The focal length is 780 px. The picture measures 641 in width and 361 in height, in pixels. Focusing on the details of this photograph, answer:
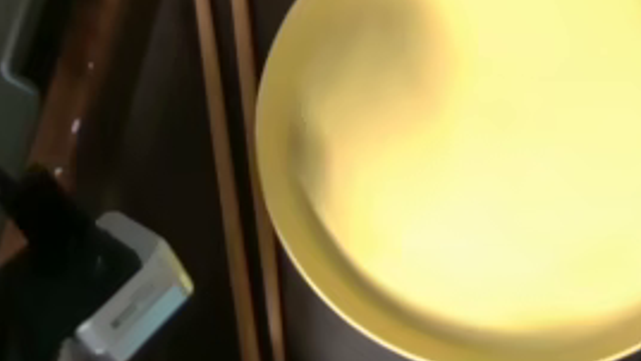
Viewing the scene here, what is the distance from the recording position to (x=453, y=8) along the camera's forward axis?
1.066 feet

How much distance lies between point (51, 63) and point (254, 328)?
17.2 centimetres

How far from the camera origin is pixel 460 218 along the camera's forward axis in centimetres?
31.8

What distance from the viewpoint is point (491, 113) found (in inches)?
12.54

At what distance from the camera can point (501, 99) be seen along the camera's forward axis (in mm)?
317

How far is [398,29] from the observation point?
33.1 cm

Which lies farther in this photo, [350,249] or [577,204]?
[350,249]

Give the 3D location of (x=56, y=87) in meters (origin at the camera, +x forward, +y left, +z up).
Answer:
(0.384, 0.136, 0.048)

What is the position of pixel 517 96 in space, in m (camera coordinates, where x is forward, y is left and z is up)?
(0.316, -0.077, 0.034)

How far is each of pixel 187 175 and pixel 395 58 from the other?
0.109m

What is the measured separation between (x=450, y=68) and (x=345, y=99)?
4.6 centimetres

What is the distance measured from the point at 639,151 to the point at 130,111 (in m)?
0.222

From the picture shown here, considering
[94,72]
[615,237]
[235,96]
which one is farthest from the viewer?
[94,72]

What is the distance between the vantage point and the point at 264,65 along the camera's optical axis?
329 millimetres

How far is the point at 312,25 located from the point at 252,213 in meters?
0.087

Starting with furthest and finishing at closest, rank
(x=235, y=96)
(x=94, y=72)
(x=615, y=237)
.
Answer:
(x=94, y=72), (x=235, y=96), (x=615, y=237)

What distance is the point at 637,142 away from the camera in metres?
0.302

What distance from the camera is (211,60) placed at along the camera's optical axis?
355 mm

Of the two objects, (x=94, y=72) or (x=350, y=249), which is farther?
(x=94, y=72)

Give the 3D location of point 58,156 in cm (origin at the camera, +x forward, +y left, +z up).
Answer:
(38.0, 13.2, 1.2)

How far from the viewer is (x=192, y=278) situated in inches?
13.81

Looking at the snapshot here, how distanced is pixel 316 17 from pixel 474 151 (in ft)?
0.282

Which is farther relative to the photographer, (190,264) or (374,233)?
(190,264)
